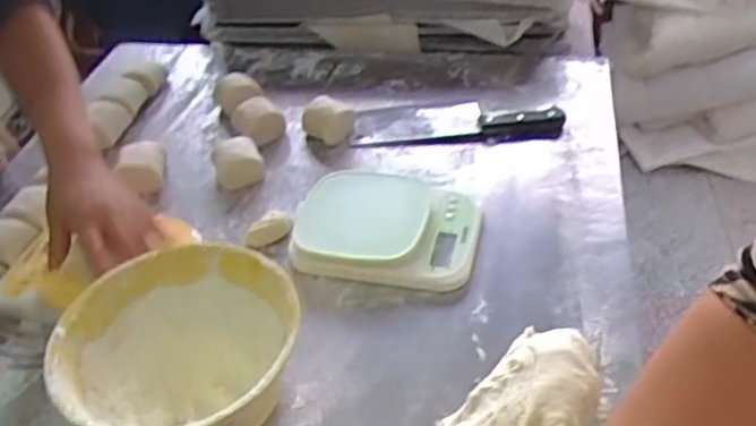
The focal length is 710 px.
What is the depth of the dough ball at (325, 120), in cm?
95.1
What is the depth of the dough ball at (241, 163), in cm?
90.8
